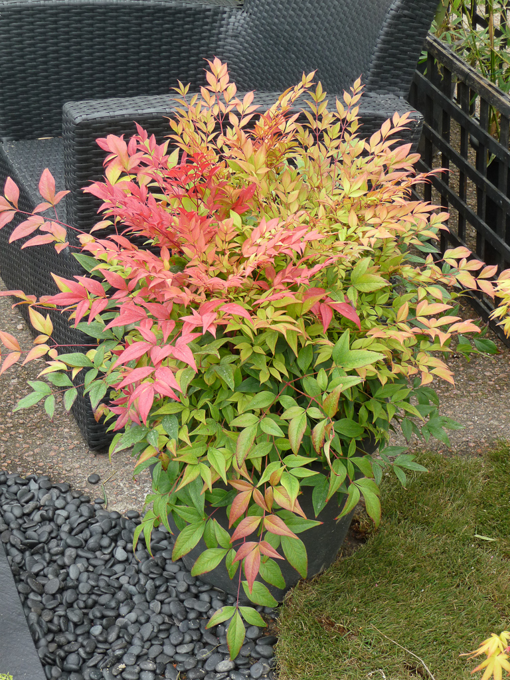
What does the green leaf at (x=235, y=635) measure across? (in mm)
27 millimetres
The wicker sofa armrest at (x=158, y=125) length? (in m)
0.684 metres
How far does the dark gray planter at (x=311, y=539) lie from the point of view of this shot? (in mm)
1847 millimetres
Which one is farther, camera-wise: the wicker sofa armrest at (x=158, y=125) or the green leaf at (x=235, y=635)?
the wicker sofa armrest
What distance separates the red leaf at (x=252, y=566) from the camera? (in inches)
59.1 inches
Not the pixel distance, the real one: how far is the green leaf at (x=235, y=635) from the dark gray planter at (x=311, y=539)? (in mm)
304 millimetres
